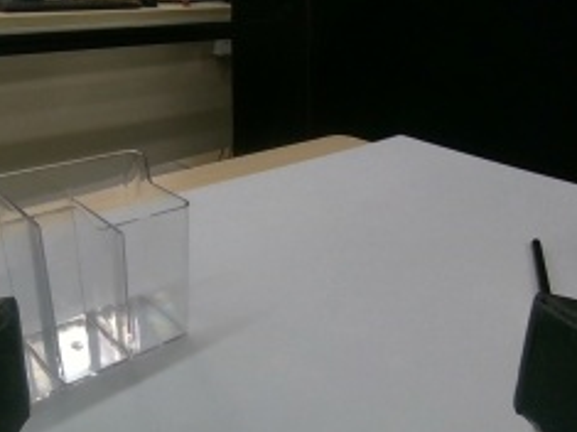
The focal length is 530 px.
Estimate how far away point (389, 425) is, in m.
0.27
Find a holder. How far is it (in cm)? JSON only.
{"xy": [60, 236], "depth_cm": 24.0}
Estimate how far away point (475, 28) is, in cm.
108.9
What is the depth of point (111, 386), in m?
0.29
